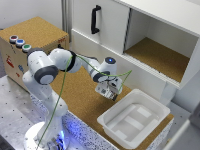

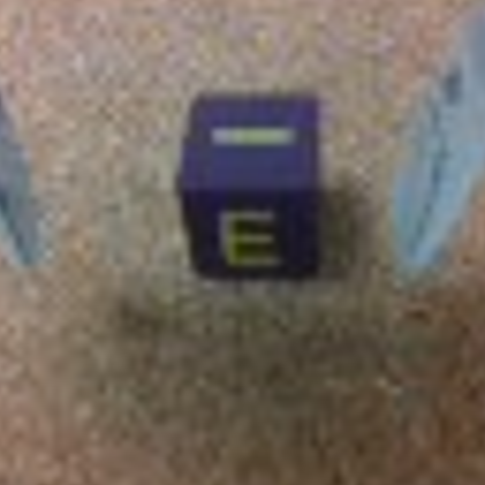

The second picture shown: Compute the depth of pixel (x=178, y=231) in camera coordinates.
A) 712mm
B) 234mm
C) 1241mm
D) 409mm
B
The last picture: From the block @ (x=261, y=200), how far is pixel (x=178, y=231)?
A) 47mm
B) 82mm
A
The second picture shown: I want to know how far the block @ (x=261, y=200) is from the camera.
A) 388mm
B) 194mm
B
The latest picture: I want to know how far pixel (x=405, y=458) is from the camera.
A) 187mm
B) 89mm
A
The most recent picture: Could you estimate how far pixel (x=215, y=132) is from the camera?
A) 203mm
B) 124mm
A
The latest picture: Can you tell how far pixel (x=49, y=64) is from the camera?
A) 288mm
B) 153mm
A
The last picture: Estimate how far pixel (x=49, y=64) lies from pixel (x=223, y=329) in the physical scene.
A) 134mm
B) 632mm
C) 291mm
A
